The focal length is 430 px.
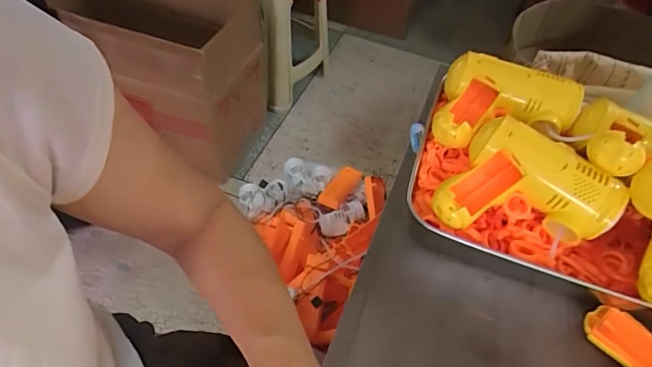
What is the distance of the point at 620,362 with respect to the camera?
35.6 centimetres

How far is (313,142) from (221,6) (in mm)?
529

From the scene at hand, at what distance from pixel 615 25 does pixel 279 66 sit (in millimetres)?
1055

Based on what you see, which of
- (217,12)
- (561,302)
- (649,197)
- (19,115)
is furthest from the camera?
(217,12)

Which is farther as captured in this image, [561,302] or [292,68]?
[292,68]

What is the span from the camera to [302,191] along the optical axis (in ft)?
2.248

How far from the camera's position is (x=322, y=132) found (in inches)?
60.65

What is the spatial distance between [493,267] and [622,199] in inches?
4.73

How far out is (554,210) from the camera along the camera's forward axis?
38.0 centimetres

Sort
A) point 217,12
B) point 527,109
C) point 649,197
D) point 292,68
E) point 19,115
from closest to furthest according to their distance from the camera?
1. point 19,115
2. point 649,197
3. point 527,109
4. point 217,12
5. point 292,68

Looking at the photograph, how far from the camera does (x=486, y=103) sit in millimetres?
450

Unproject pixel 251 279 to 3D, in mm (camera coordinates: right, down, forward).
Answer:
(-54, 69, 312)

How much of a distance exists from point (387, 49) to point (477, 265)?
1.493 meters

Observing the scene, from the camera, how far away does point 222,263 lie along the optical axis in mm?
321

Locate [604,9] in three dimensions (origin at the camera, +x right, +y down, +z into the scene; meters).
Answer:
(0.826, -0.516, 1.286)

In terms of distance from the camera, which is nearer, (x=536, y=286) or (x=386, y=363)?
(x=386, y=363)

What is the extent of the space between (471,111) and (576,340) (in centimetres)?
23.5

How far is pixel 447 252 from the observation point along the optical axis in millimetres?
418

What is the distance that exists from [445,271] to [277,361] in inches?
7.80

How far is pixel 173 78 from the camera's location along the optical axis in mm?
1078

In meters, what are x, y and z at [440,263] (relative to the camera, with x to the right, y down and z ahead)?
(0.109, 0.076, 0.412)

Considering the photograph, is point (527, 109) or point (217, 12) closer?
point (527, 109)

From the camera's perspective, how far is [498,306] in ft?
1.273
